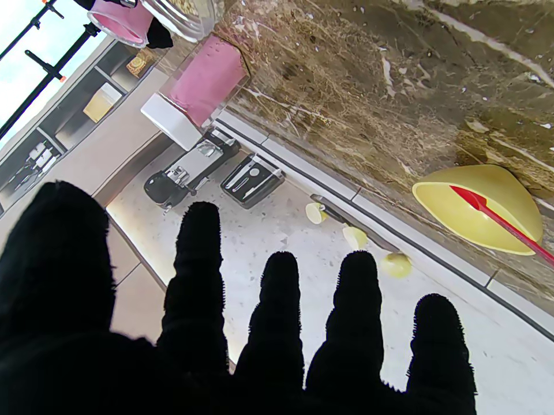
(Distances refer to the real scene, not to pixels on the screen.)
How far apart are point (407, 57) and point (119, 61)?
0.912 meters

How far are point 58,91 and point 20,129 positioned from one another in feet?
0.519

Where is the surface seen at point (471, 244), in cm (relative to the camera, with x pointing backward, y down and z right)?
(-42.8, 4.9, 25.0)

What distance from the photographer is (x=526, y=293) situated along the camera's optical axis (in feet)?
1.429

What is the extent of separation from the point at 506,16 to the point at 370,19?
79mm

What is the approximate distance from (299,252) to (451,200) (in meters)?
0.283

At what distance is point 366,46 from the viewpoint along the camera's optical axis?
237 mm

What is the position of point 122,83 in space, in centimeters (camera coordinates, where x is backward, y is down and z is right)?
(-86.8, -35.5, -44.1)

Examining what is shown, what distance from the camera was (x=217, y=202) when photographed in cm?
63.4

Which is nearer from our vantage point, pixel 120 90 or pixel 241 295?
pixel 241 295

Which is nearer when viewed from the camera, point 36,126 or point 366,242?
point 366,242

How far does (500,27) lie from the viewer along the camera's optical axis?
6.46 inches

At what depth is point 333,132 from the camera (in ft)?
1.329

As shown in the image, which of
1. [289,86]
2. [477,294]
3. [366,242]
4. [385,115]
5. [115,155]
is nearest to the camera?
[385,115]

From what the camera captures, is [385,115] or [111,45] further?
[111,45]

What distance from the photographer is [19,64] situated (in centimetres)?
166.5

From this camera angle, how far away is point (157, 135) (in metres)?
0.759

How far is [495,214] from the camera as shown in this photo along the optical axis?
0.869 feet

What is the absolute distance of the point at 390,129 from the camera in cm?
31.5

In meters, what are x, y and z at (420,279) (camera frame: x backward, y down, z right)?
(-0.489, 0.108, 0.213)

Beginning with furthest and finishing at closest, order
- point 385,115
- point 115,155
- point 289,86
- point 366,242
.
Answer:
point 115,155, point 366,242, point 289,86, point 385,115

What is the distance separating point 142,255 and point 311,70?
50.2 cm

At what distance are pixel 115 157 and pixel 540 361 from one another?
86.6 centimetres
